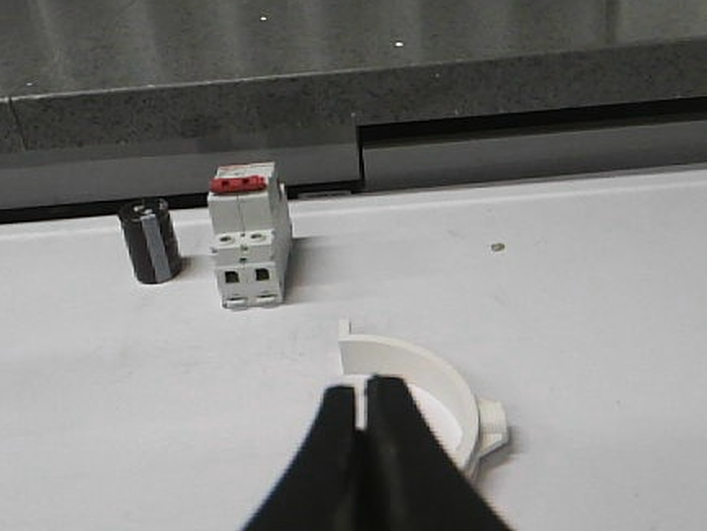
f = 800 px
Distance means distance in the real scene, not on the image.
Euclidean pixel [82, 522]–pixel [75, 244]	25.5 cm
viewer distance to pixel [84, 260]	53.5 cm
pixel [657, 31] camera range	53.4 cm
depth of pixel [82, 522]	34.5 cm
nearer item, pixel [335, 198] vs pixel [7, 525]	Pixel [7, 525]
pixel [75, 244] depth estimate	55.6 cm
